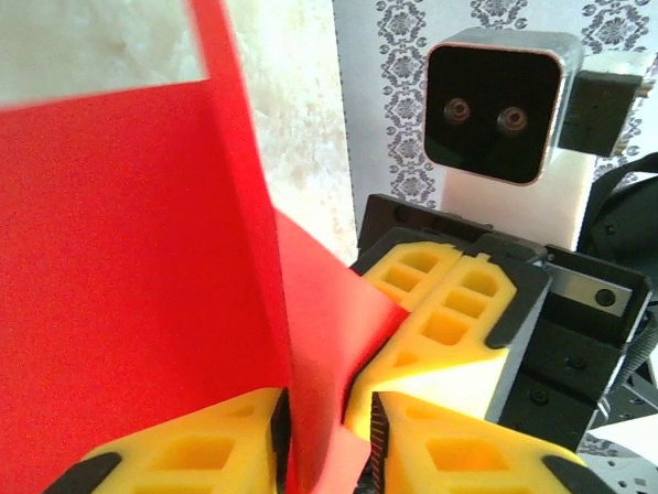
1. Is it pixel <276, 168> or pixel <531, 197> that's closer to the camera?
pixel <531, 197>
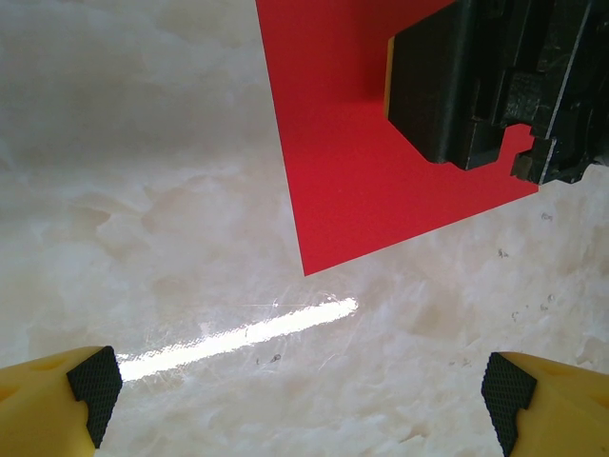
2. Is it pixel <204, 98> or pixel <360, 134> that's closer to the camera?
pixel <204, 98>
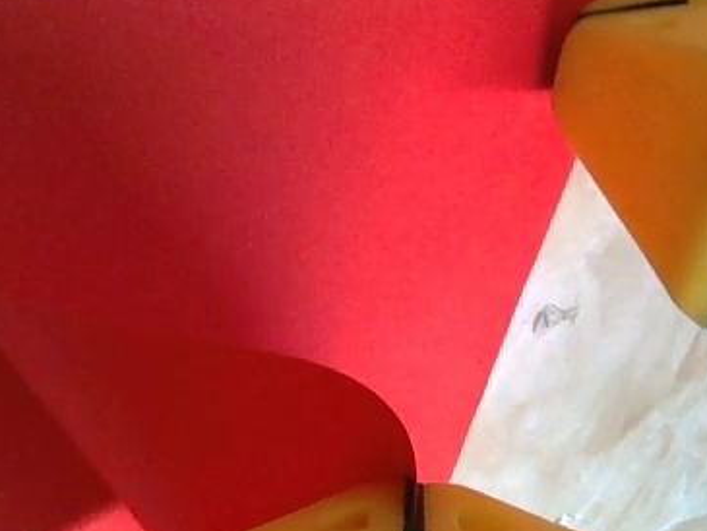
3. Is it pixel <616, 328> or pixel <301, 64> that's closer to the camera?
pixel <301, 64>
